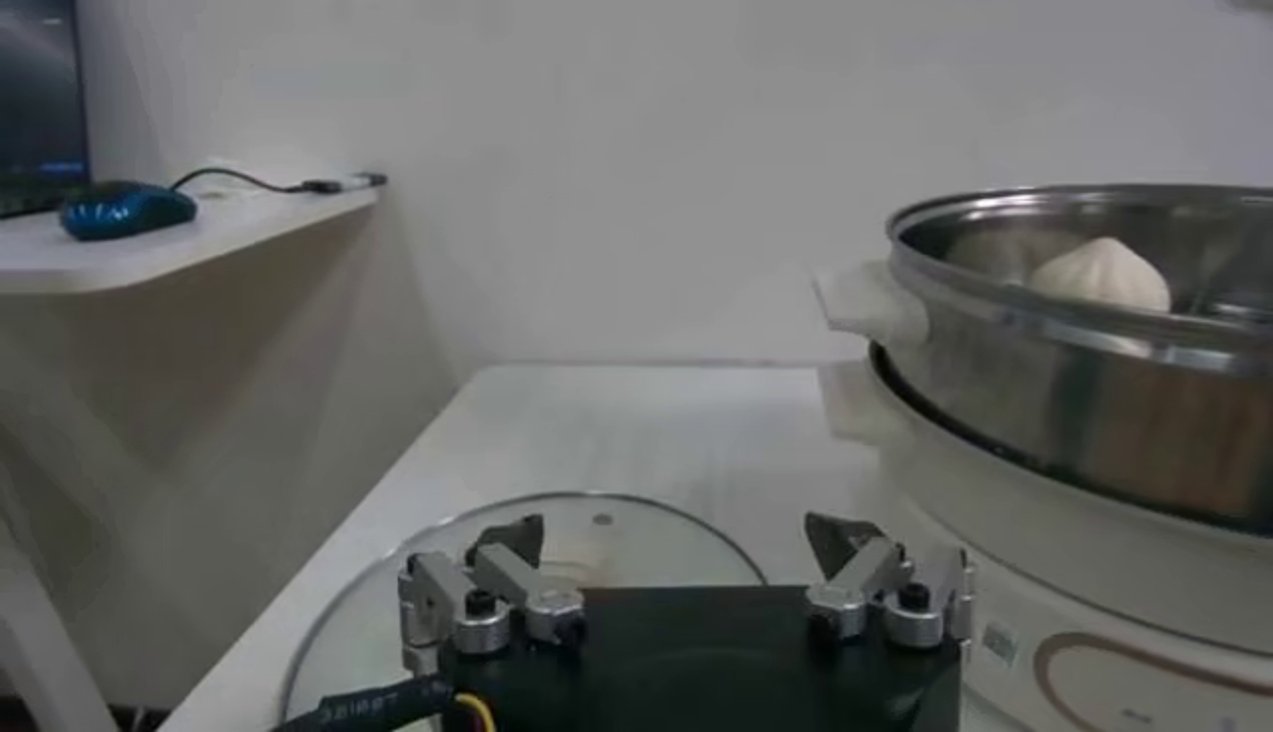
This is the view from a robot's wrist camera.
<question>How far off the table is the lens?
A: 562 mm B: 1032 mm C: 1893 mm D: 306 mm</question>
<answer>D: 306 mm</answer>
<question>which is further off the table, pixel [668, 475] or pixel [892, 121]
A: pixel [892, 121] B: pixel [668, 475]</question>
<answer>A: pixel [892, 121]</answer>
